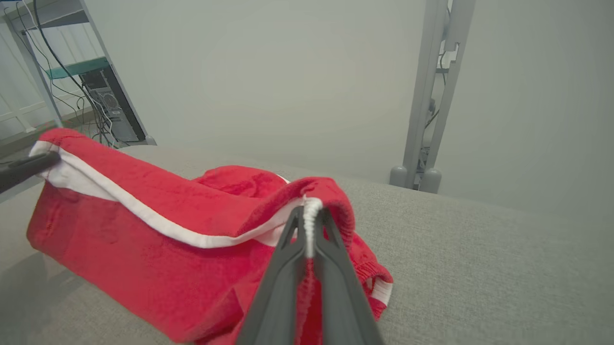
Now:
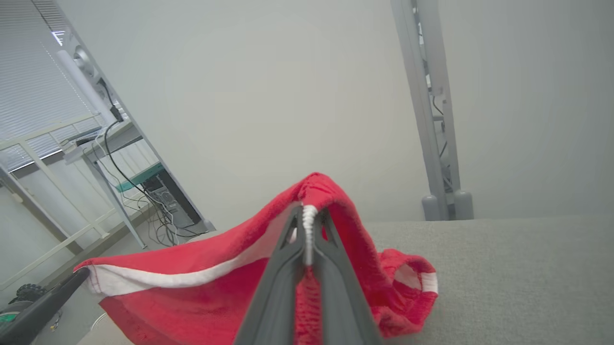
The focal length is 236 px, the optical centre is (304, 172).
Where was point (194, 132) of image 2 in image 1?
[150, 19]
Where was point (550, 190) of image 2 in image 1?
[516, 190]
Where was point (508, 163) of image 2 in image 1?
[489, 151]
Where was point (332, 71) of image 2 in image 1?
out of view
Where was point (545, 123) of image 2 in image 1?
[543, 119]
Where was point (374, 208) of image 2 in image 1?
[338, 166]
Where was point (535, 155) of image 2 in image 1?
[518, 151]
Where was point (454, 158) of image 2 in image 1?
[439, 132]
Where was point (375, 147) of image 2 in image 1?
[361, 97]
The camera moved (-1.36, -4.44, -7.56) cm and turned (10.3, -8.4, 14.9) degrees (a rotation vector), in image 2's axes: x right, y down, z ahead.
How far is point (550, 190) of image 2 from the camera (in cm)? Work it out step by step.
In image 1: (516, 190)
Lens distortion: too large to triangulate
Depth by eye: about 47.3 cm
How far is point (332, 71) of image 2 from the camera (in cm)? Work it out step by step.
In image 1: out of view, so can't triangulate
Depth by eye: about 54.7 cm
